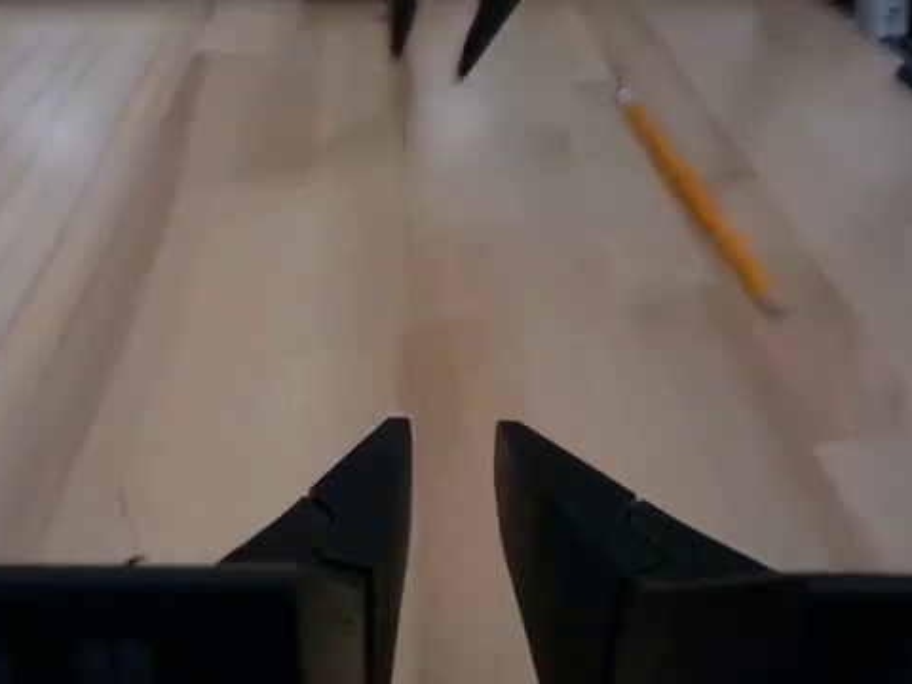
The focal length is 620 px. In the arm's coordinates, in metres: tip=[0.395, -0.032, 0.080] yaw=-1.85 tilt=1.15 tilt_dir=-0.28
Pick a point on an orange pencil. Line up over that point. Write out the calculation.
Orange pencil: pixel (683, 179)
Spot straight below the gripper: (449, 636)
Offset right in the picture ≈ 0.129 m
Offset up in the picture ≈ 0.217 m
Picture right, in the arm's axes = (cos(yaw), sin(yaw)) = (cos(-1.85), sin(-1.85)) = (-0.276, -0.961)
Picture up, in the arm's axes = (-sin(yaw), cos(yaw)) = (0.961, -0.276)
Move = offset right × picture right + offset up × picture up = 0.129 × (-0.276, -0.961) + 0.217 × (0.961, -0.276) = (0.173, -0.184) m
Target = tip + move = (0.395, -0.032) + (0.173, -0.184) = (0.568, -0.216) m
Length of the move = √(0.173² + (-0.184)²) = 0.253 m
Lined up before the move (within 0.02 m)? 0.253 ≥ 0.02, so no
